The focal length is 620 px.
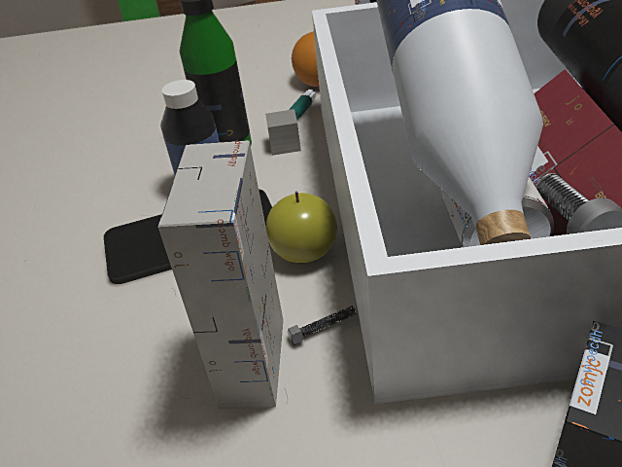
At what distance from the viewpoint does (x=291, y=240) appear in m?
0.497

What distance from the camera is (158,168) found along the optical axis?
0.668 m

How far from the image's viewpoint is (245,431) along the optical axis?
1.353 ft

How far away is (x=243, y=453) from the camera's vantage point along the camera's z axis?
0.400 m

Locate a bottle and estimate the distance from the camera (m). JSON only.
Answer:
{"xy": [214, 69], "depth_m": 0.605}

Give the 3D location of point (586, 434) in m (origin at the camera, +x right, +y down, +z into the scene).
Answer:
(0.143, 0.104, 0.323)

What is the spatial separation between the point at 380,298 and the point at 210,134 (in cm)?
29.1

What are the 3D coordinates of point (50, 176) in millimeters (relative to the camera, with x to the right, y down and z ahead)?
(-284, -62, 678)

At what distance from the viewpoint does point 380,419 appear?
0.409 meters

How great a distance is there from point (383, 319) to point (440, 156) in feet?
0.369

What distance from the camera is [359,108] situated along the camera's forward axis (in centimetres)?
71.0

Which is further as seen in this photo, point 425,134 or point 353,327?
point 353,327

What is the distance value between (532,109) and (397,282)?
146 millimetres

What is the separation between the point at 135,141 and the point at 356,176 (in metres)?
0.388

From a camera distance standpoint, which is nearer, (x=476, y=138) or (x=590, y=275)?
(x=590, y=275)

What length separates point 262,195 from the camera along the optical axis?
59.9 centimetres

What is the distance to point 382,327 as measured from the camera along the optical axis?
369 millimetres

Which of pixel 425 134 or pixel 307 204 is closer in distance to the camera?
pixel 425 134
